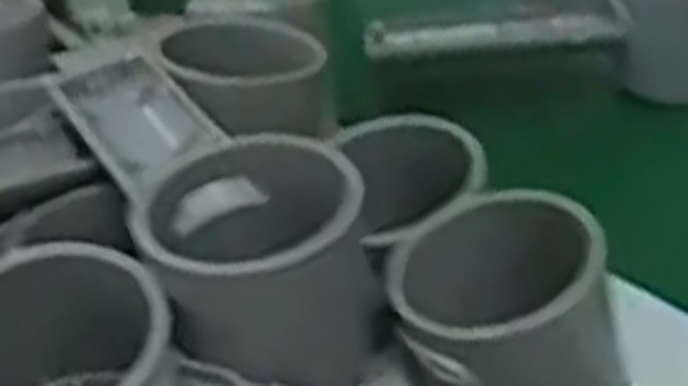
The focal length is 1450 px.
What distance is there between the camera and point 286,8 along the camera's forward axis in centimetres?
54.9

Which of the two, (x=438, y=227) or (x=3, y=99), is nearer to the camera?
(x=438, y=227)

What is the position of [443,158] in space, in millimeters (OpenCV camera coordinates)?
(29, -10, 428)

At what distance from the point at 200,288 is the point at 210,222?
0.154ft

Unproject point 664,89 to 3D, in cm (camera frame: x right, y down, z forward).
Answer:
(12.5, -4.0, 55.7)

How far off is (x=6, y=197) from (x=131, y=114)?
2.17 inches

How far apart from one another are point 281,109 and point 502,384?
14.9 cm

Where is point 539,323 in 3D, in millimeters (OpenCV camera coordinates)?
(49, 33, 362)

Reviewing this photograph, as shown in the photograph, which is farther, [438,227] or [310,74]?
[310,74]

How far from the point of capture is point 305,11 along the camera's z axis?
0.549 m

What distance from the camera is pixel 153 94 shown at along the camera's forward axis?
0.467m

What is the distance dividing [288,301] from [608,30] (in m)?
0.274

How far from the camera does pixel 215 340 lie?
0.371 m

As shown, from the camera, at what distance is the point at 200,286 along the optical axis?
0.357 meters

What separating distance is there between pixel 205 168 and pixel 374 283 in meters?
0.055

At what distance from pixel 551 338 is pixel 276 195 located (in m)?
0.087

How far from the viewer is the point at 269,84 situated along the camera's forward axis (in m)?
0.465

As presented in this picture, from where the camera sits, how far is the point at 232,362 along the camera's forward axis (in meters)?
0.379

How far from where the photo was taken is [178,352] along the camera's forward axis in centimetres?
36.7

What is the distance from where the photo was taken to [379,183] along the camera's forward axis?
43.0cm
